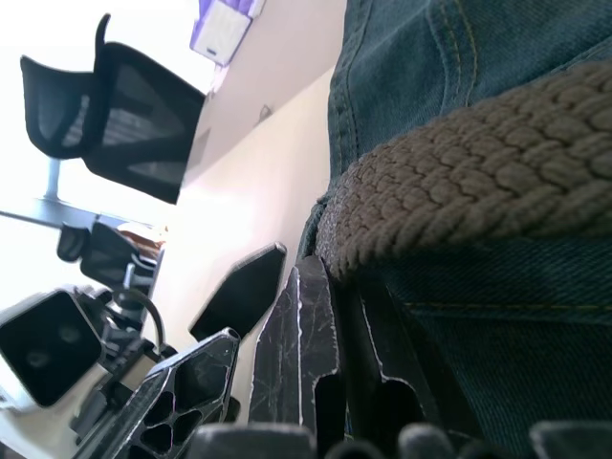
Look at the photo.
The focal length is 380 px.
Is it the case that the surface at x=228, y=86 lies farther from the camera than the surface at x=367, y=91? Return a boolean. true
what is distance of the surface at x=382, y=210 to the camera
Reply in plain English. Looking through the camera, the surface at x=382, y=210 is about 71 mm away.
What is the distance between the camera and the surface at x=110, y=429? Reply in plain English. From where the picture was taken, the surface at x=110, y=429 is about 132 mm away.
What is the Euclidean distance between the surface at x=453, y=321 and the surface at x=382, y=210? Reply in plain English. The distance of the surface at x=453, y=321 from the surface at x=382, y=210 is about 52 mm.
Work out whether the surface at x=381, y=218 or the surface at x=453, y=321 is the more distant one. Reply in plain English. Seen from the camera, of the surface at x=381, y=218 and the surface at x=453, y=321 the further one is the surface at x=453, y=321.
Give the depth of the surface at x=545, y=259 relative to the camera. Reply in plain English. The image puts the surface at x=545, y=259 at a depth of 90 mm.
